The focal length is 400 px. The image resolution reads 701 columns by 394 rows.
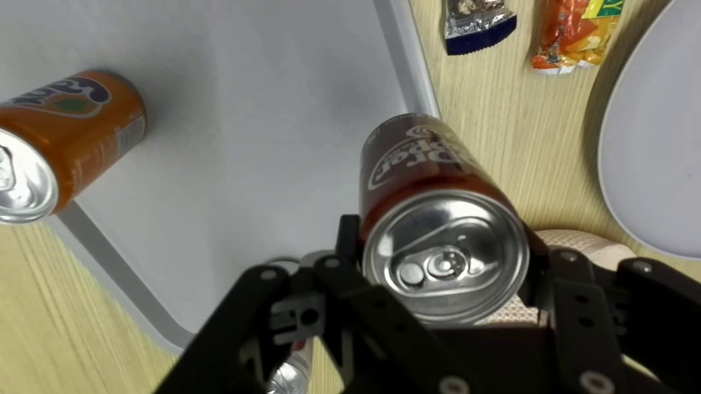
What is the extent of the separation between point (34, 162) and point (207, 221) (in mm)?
148

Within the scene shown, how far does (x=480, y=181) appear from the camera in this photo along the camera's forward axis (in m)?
0.133

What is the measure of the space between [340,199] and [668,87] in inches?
9.83

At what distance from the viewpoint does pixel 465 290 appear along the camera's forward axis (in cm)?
13.6

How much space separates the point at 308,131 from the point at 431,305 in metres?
0.184

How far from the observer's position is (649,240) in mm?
334

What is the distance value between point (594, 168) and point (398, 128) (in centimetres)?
21.4

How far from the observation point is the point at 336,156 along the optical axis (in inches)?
11.87

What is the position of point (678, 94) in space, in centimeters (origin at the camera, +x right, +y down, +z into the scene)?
(23.2, -7.0, 28.6)

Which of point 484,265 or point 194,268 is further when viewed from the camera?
point 194,268

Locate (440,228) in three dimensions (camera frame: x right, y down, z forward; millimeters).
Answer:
(28, 12, 132)

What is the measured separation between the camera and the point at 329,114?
28.6 centimetres

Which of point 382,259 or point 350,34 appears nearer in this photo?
point 382,259

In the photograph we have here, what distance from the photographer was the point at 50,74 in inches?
10.53

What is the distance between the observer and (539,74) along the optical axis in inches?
11.01

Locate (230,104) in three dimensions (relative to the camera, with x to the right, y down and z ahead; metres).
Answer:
(-0.087, -0.061, 0.280)

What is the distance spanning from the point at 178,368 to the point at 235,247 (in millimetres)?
267

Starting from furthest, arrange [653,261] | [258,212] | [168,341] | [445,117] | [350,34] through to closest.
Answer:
[168,341]
[258,212]
[445,117]
[350,34]
[653,261]

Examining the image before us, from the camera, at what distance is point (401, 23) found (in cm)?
24.5

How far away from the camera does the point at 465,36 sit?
0.848 feet

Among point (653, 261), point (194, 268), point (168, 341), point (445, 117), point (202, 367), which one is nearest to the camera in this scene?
point (202, 367)

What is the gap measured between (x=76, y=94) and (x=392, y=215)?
0.204m

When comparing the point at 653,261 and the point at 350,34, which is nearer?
the point at 653,261
